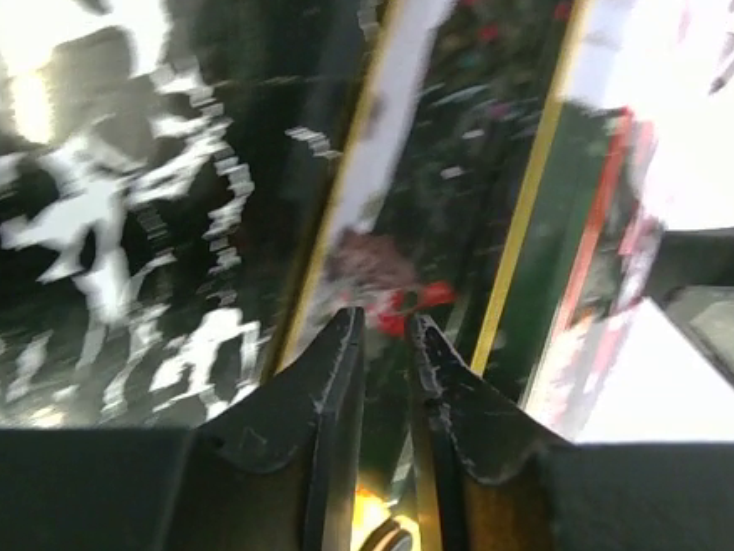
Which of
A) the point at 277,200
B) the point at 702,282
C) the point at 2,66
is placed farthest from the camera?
the point at 702,282

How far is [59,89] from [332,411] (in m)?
0.063

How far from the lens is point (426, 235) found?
157 millimetres

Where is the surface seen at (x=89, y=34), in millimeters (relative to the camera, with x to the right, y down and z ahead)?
(-42, -37, 99)

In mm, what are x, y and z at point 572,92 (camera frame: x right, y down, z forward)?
(44, -39, 136)

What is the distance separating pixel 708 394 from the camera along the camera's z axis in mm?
713

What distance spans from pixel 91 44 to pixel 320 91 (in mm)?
60

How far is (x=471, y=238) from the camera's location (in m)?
0.151

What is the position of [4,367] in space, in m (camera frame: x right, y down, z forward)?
(-0.061, 0.015, 0.112)

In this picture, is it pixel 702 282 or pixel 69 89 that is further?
pixel 702 282

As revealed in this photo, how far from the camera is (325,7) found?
0.140m

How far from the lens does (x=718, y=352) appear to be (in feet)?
0.815

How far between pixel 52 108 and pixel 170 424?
0.284ft

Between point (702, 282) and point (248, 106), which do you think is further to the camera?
point (702, 282)

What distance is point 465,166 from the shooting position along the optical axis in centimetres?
15.1

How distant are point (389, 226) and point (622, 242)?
5.9cm

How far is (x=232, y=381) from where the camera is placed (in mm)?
170

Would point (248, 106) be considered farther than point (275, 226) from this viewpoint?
No

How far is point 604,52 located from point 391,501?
0.118 metres

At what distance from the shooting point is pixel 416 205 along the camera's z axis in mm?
158

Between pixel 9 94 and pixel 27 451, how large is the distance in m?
0.076

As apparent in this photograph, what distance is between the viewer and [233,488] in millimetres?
41

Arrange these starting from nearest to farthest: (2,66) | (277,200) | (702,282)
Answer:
(2,66) < (277,200) < (702,282)
